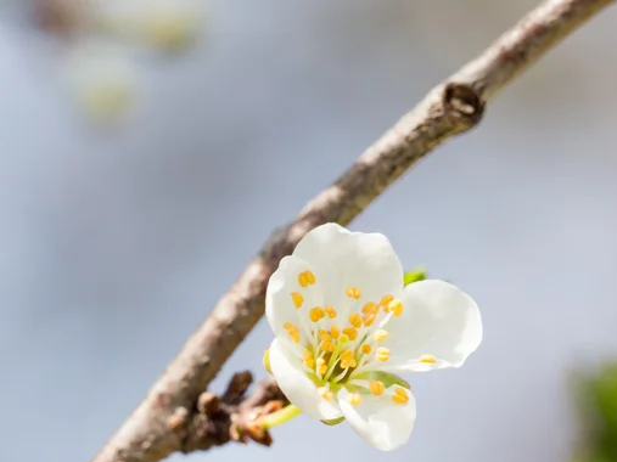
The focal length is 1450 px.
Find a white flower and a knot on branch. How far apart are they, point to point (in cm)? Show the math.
White flower: at (362, 331), depth ≈ 13.7 cm
Knot on branch: at (233, 415), depth ≈ 13.6 cm
Offset in the image plane ≈ 1.5 cm
Depth offset = 13.7 − 13.6 = 0.1 cm
Total distance = √(offset in the image plane² + depth offset²) = √(1.5² + 0.1²) = 1.5 cm
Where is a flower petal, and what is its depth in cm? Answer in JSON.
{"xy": [352, 264], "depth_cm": 13.3}
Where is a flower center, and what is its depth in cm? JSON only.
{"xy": [345, 343], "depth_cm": 13.8}
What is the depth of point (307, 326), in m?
0.134
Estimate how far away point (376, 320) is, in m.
0.136
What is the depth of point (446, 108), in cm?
13.1
